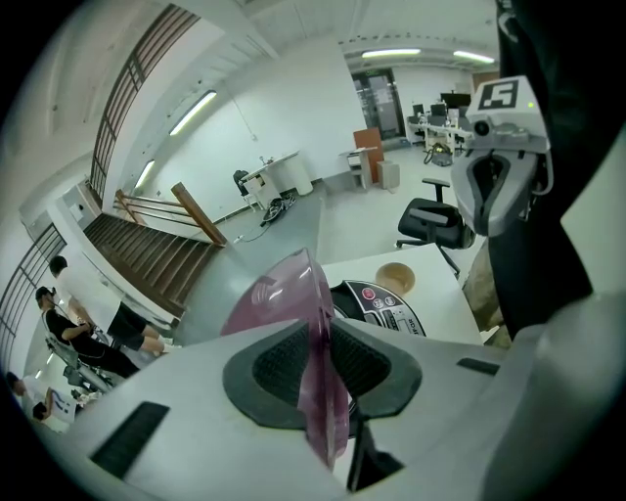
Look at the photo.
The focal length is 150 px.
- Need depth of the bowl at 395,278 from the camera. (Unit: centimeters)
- 42.7 cm
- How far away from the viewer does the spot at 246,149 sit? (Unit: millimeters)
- 2354 mm
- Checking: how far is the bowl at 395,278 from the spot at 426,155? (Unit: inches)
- 172.6 in
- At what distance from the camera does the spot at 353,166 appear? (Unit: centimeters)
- 224.0 cm
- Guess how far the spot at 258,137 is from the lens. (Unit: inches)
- 87.1 in
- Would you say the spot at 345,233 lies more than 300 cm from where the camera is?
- no
